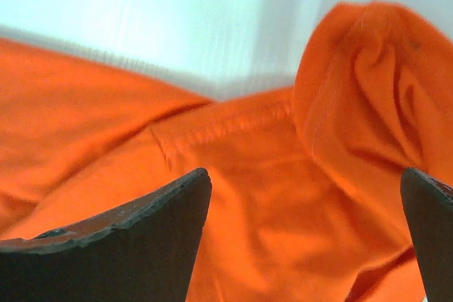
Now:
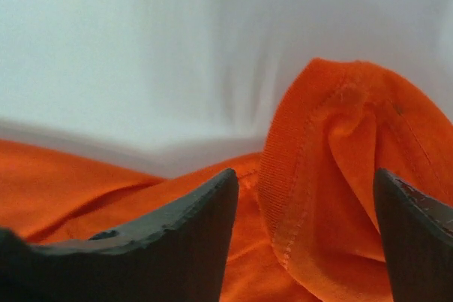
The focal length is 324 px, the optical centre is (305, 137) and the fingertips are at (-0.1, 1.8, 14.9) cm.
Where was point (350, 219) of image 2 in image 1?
[376, 136]
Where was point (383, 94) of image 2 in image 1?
[399, 29]
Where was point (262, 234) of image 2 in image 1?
[295, 149]
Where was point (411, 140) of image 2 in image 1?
[426, 69]
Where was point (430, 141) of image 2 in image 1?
[445, 69]
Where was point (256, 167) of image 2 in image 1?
[292, 97]
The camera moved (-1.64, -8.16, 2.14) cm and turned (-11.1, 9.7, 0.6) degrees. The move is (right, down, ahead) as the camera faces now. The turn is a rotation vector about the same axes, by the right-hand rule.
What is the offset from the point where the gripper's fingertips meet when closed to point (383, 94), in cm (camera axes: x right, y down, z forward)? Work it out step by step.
Match in image 1: (399, 29)
Lens distortion: small
With the camera's turn undone = (399, 29) rotated by (11.1, -9.7, -0.6) degrees = (346, -42)
Shift in y = -42 - 94 = -136 px
Pixels from centre = -42 - 137 = -179 px
Depth = (focal length × move down - pixels from centre × move ahead) / shift = (324 × (-8.16) - (-179) × 2.14) / (-136) = (-2643.84 - (-383.06)) / (-136) = -2260.78 / (-136) = 16.6 cm
Right of the camera = (x - centre x) × depth / focal length = (383 - 305) × 16.6 / 324 = 4.0 cm
Down from the camera = (y - centre y) × depth / focal length = (94 - 137) × 16.6 / 324 = -2.2 cm
From the fingertips = (right, down, depth) - fingertips = (4.0, -2.2, 16.6) - (-0.1, 1.8, 14.9) = (4.1, -4.0, 1.7) cm
If I closed now, would that point be between the fingertips? no
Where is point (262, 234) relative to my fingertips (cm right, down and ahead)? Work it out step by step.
Match in image 1: (295, 149)
Lens distortion: small
With the camera's turn undone = (295, 149) rotated by (11.1, -9.7, -0.6) degrees = (238, 86)
Shift in y = 86 - 234 = -148 px
Pixels from centre = 86 - 137 = -51 px
Depth = (focal length × move down - pixels from centre × move ahead) / shift = (324 × (-8.16) - (-51) × 2.14) / (-148) = (-2643.84 - (-109.14)) / (-148) = -2534.7 / (-148) = 17.1 cm
Right of the camera = (x - centre x) × depth / focal length = (262 - 305) × 17.1 / 324 = -2.3 cm
Down from the camera = (y - centre y) × depth / focal length = (234 - 137) × 17.1 / 324 = 5.1 cm
From the fingertips = (right, down, depth) - fingertips = (-2.3, 5.1, 17.1) - (-0.1, 1.8, 14.9) = (-2.2, 3.3, 2.2) cm
If I closed now, would that point be between the fingertips? no
